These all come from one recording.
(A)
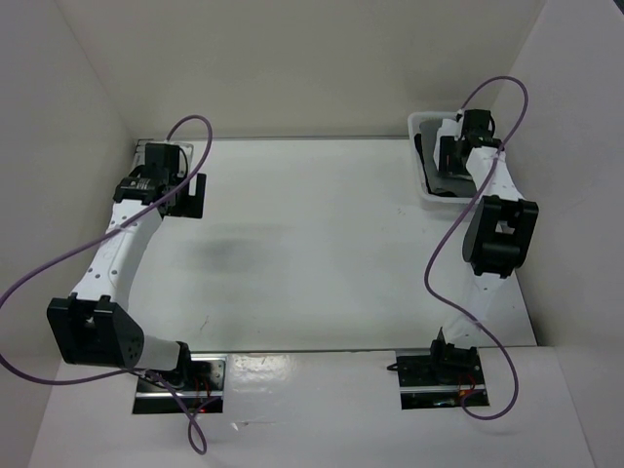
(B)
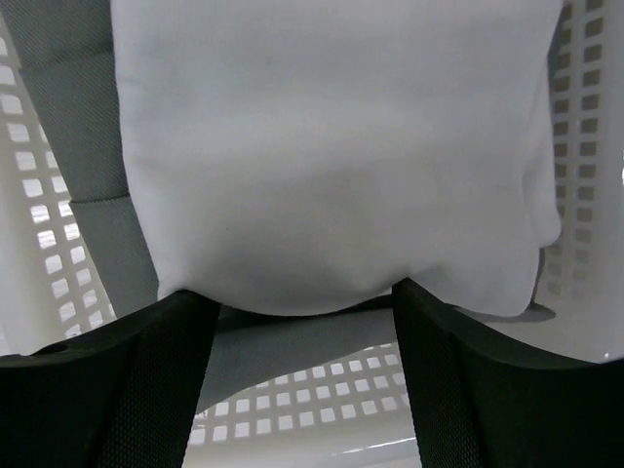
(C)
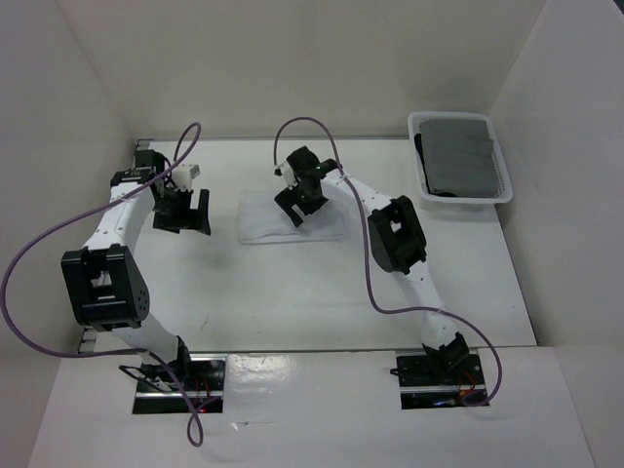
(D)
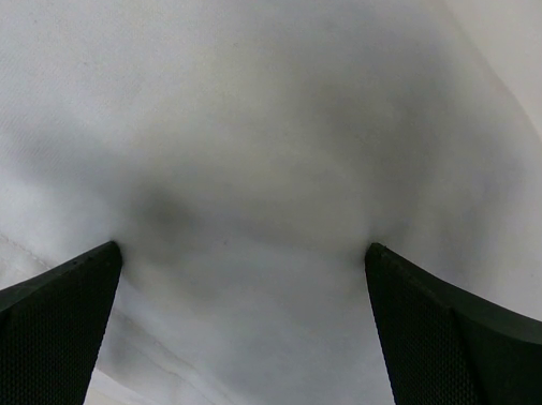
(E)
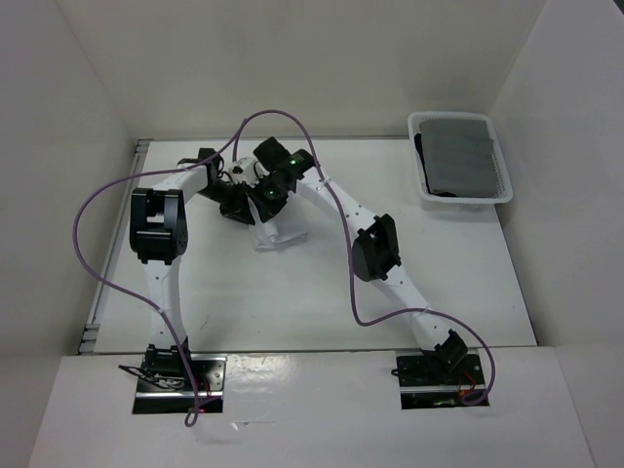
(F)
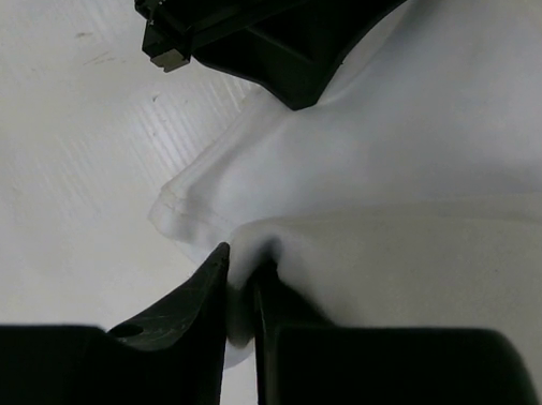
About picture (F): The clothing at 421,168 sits 19.6 centimeters from the camera.
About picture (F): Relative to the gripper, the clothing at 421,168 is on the right.
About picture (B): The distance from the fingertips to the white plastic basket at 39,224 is 10.5 centimeters.
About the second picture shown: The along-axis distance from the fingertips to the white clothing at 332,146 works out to 1.7 centimeters.
